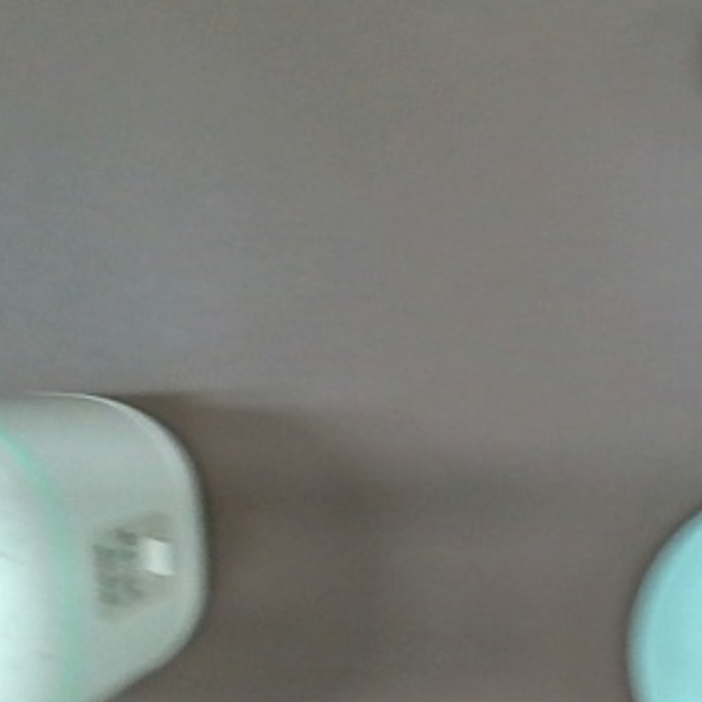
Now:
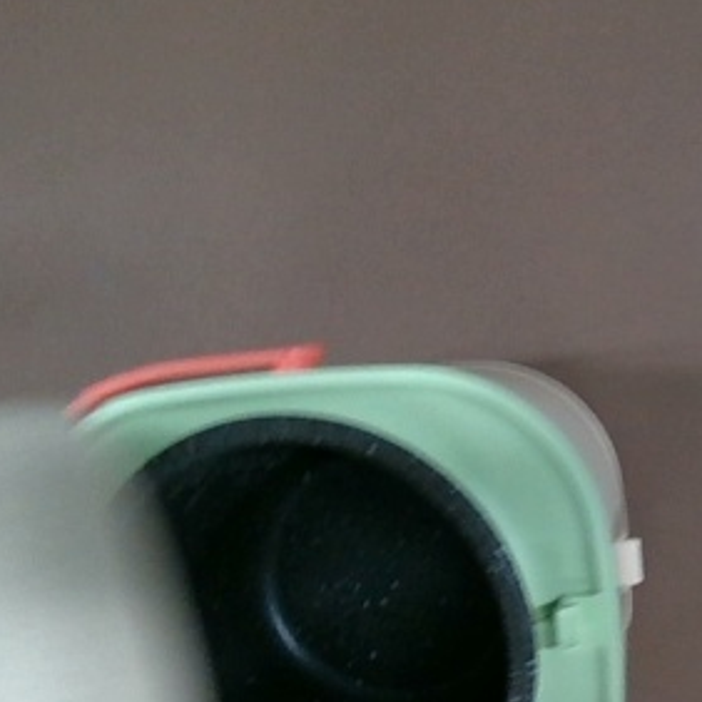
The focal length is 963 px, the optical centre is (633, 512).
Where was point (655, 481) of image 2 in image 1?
[238, 496]
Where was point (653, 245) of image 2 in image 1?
[237, 310]
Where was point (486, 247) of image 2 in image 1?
[109, 302]
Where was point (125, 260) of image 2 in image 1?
out of view
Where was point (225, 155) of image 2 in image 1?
out of view
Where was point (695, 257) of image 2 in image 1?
[269, 322]
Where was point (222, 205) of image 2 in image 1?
out of view
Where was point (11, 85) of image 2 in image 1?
out of view
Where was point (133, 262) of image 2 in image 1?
out of view
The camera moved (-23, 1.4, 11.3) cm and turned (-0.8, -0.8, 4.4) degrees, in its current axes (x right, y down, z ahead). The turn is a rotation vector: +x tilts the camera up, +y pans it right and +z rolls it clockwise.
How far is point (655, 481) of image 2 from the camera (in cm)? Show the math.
Match in image 1: (238, 496)
Lens distortion: small
With the camera's turn undone = (238, 496) rotated by (0.8, 0.8, -4.4) degrees = (253, 512)
Disparity in x = 253 − 655 = -402 px
Pixels from centre = 253 − 633 = -380 px
Depth = (focal length × move right − pixels from centre × move ahead) / disparity = (963 × (-23) − (-380) × 11.3) / (-402) = (-22149 − (-4294)) / (-402) = -17855 / (-402) = 44.4 cm
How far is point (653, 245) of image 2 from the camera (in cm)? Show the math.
Match in image 1: (237, 310)
Lens distortion: small
With the camera's turn undone = (237, 310) rotated by (0.8, 0.8, -4.4) degrees = (237, 328)
Disparity in x = 237 − 653 = -416 px
Pixels from centre = 237 − 633 = -396 px
Depth = (focal length × move right − pixels from centre × move ahead) / disparity = (963 × (-23) − (-396) × 11.3) / (-416) = (-22149 − (-4474.8)) / (-416) = -17674.2 / (-416) = 42.5 cm
